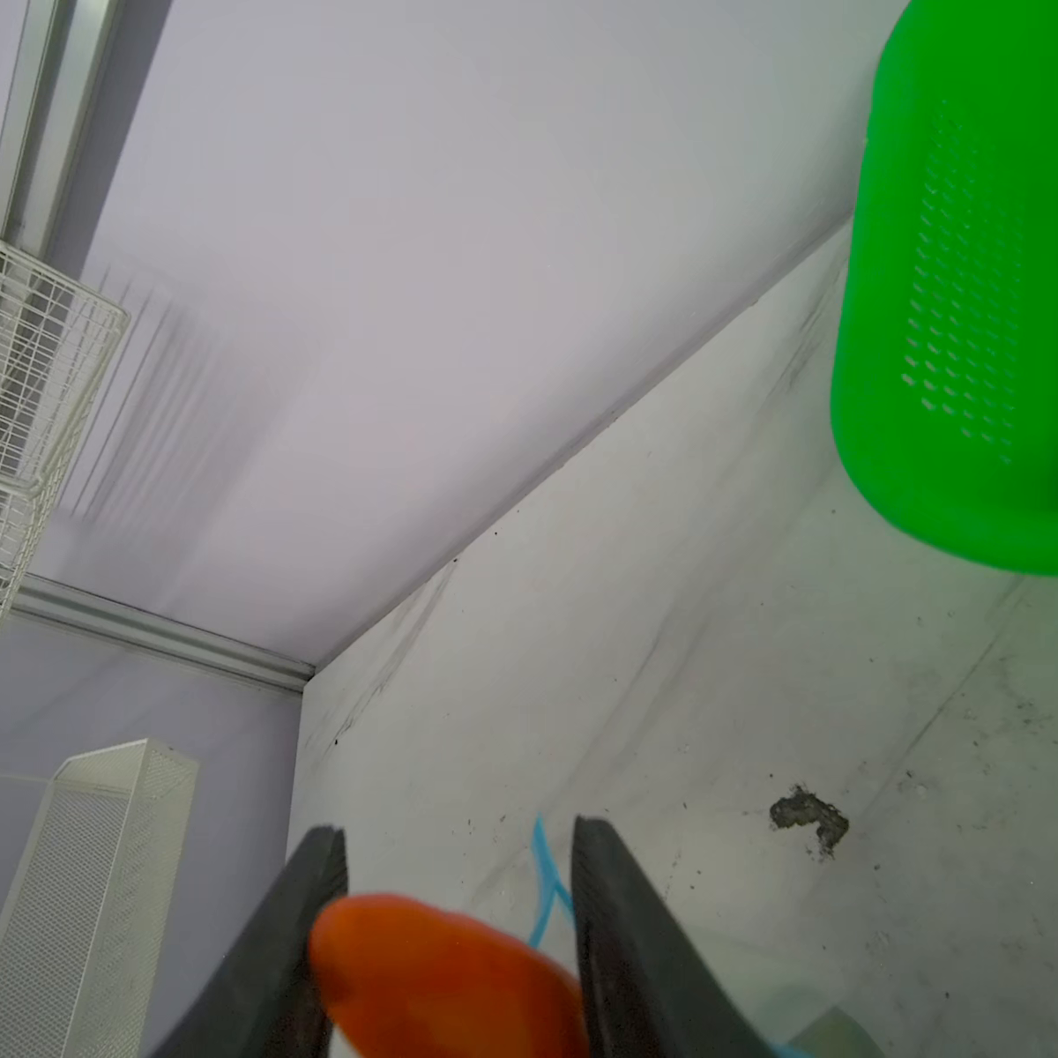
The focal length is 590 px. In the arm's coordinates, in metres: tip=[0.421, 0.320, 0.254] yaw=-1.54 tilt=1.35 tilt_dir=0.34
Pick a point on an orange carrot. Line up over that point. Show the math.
Orange carrot: pixel (441, 979)
Spot straight below the gripper: (1010, 956)
Gap right in the picture ~ 0.011 m, ignoring height (the point only appears left of the landing spot because of the viewpoint)
Gap up in the picture ~ -0.016 m
Picture right, in the arm's axes = (cos(yaw), sin(yaw)) = (cos(-1.54), sin(-1.54)) = (0.031, -1.000)
Picture up, in the arm's axes = (-sin(yaw), cos(yaw)) = (1.000, 0.031)
Move = gap right * picture right + gap up * picture up = 0.011 * (0.031, -1.000) + (-0.016) * (1.000, 0.031) = (-0.016, -0.011) m
Goal = tip + move = (0.421, 0.320) + (-0.016, -0.011) = (0.405, 0.309) m
Length of the move = sqrt((-0.016)**2 + (-0.011)**2) = 0.019 m
Already lined up (within 0.02 m)? 0.019 < 0.02, so yes
